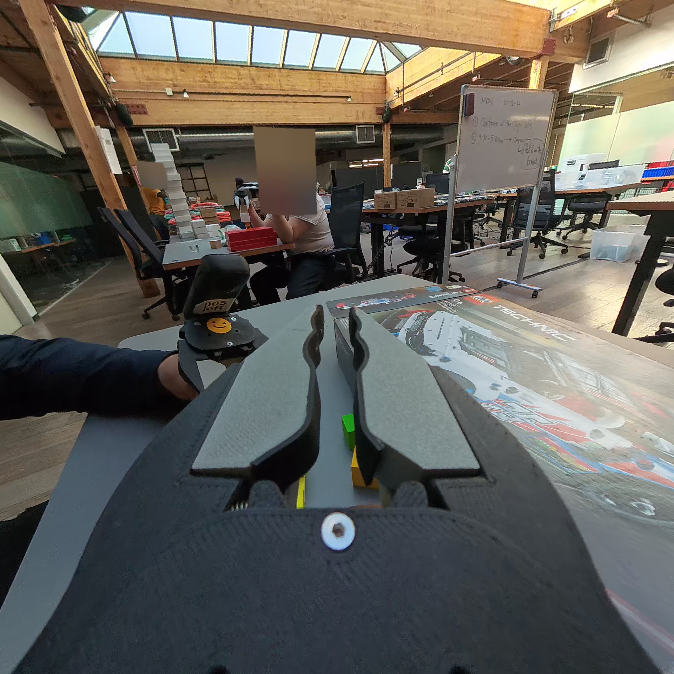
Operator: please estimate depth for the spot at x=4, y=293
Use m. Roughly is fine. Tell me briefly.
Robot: The camera sees the spot at x=4, y=293 at a depth of 3.10 metres.
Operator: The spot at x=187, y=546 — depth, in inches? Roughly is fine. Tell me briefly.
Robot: The spot at x=187, y=546 sits 2 inches from the camera.
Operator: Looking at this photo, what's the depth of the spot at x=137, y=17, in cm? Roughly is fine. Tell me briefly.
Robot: Looking through the camera, the spot at x=137, y=17 is about 477 centimetres away.
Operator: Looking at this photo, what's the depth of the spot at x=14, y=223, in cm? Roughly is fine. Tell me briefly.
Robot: From where the picture was taken, the spot at x=14, y=223 is about 373 centimetres away.
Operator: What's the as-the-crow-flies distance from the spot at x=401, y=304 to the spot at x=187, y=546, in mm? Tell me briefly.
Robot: Going straight from the spot at x=401, y=304 to the spot at x=187, y=546 covers 433 millimetres.
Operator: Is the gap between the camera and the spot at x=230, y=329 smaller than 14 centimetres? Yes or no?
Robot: No
